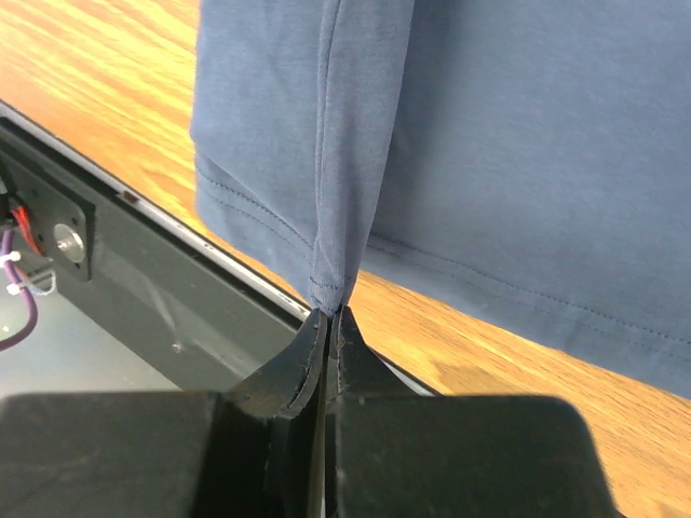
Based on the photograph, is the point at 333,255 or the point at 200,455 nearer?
the point at 200,455

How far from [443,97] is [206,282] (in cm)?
17.4

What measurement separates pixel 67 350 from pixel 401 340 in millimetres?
349

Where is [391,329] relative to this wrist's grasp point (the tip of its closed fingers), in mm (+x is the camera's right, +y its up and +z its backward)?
(26, -13, -54)

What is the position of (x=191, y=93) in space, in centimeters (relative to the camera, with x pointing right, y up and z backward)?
(-7.3, 7.9, -19.7)

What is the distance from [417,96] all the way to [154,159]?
152 mm

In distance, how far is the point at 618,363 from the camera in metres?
0.156

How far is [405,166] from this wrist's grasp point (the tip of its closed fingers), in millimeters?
63

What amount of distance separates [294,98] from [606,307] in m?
0.140

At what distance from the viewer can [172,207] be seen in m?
0.241

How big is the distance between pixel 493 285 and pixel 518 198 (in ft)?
0.121

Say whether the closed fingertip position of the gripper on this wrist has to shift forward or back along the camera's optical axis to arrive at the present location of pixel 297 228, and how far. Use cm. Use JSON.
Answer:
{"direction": "forward", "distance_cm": 4.3}

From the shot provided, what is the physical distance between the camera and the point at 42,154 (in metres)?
0.275

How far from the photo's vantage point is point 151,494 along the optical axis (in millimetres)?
29

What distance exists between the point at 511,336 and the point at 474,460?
15.5 cm

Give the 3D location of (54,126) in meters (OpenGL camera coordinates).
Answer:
(-0.181, 0.084, -0.261)

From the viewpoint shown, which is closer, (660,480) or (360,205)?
(360,205)

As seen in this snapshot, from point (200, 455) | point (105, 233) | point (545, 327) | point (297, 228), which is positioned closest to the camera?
point (200, 455)

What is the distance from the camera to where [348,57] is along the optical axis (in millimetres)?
137

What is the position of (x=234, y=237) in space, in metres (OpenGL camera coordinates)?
(-0.057, 0.012, -0.217)

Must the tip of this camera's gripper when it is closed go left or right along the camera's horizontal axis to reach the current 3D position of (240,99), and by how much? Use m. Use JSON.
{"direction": "left", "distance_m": 0.040}

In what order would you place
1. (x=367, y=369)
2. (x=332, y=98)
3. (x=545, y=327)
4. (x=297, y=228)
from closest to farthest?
1. (x=367, y=369)
2. (x=332, y=98)
3. (x=545, y=327)
4. (x=297, y=228)

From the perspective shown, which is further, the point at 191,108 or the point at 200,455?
the point at 191,108

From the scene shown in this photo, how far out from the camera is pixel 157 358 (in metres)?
0.323

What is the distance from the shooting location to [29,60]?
0.244 m

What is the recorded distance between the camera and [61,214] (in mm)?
288

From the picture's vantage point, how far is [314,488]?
0.071m
